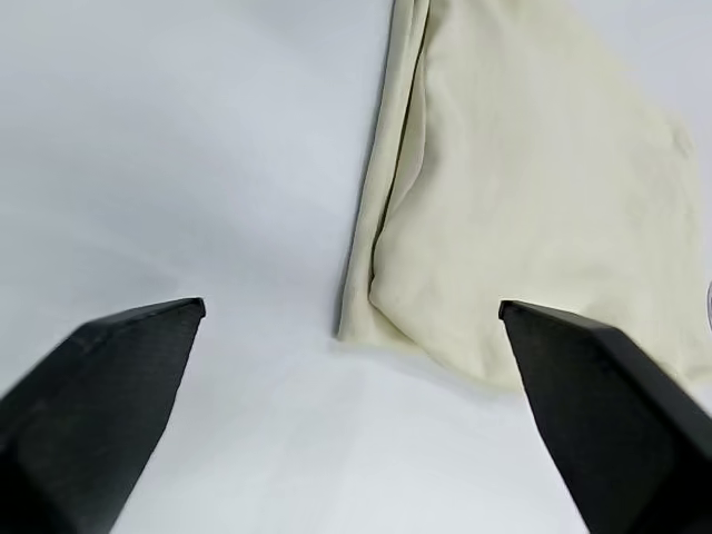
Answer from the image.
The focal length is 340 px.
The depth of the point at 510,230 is 16.6 centimeters.
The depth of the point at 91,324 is 6.5 centimeters.
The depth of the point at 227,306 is 10.6 centimeters.
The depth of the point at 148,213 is 9.8 centimeters.
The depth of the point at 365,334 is 12.6 centimeters.
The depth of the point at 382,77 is 14.0 centimeters.
